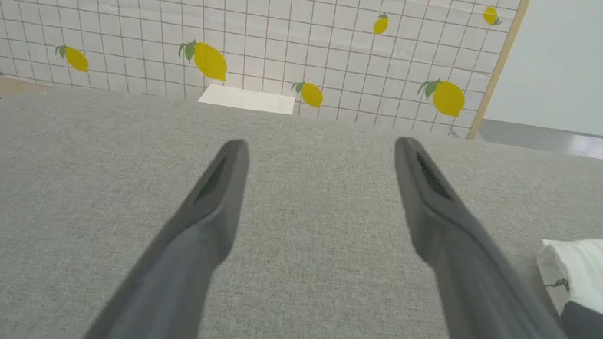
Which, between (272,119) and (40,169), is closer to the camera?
(40,169)

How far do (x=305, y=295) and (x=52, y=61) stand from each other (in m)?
1.01

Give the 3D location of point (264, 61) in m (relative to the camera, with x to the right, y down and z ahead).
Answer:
(-0.090, -0.261, 0.892)

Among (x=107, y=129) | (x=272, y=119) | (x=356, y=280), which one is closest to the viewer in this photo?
(x=356, y=280)

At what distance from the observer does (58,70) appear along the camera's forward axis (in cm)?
94.9

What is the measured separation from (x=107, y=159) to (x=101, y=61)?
2.413ft

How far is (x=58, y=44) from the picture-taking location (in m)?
0.91

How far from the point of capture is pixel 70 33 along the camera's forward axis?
886 mm

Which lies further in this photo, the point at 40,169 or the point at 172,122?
the point at 172,122

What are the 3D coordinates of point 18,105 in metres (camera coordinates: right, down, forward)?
(-0.305, -0.068, 0.398)

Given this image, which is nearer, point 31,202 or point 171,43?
point 31,202

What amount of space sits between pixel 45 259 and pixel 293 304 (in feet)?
0.51

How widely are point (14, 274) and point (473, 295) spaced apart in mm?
259

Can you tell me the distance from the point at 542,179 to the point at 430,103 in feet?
1.90

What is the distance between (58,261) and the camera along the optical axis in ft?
0.79

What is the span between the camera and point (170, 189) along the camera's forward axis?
303 mm

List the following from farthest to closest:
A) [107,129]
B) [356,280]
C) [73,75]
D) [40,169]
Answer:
[73,75]
[107,129]
[40,169]
[356,280]

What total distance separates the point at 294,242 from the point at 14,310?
0.540ft

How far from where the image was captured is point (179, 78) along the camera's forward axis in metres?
0.94

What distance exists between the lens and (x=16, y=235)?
254 millimetres

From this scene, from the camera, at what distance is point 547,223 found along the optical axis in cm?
31.5

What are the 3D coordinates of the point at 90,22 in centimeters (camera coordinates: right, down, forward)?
(-50.4, -34.9, 86.5)

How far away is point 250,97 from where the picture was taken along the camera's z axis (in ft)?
3.00
